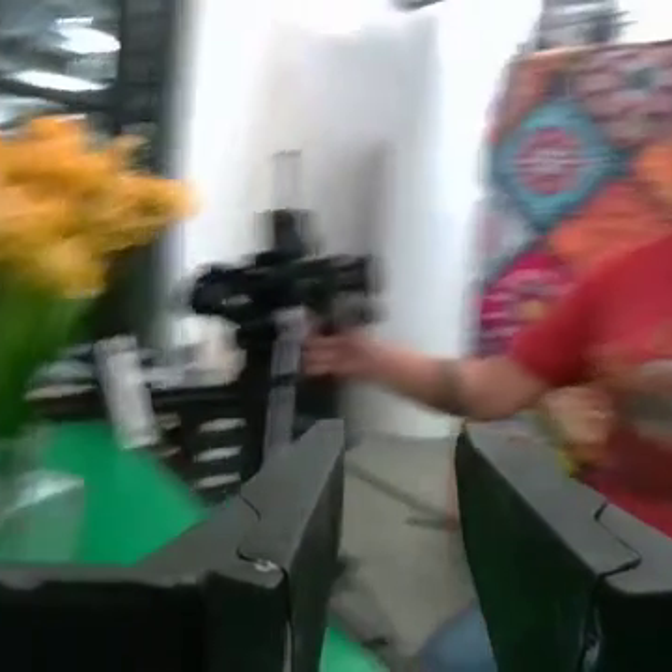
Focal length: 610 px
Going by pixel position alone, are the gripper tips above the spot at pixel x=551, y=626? Yes.
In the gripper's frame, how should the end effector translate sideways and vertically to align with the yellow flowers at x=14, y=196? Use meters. Shift 0.151m left and 0.026m up.
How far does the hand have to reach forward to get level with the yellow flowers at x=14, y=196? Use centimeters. I'd say 17.0cm.
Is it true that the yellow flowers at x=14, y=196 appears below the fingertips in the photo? No.
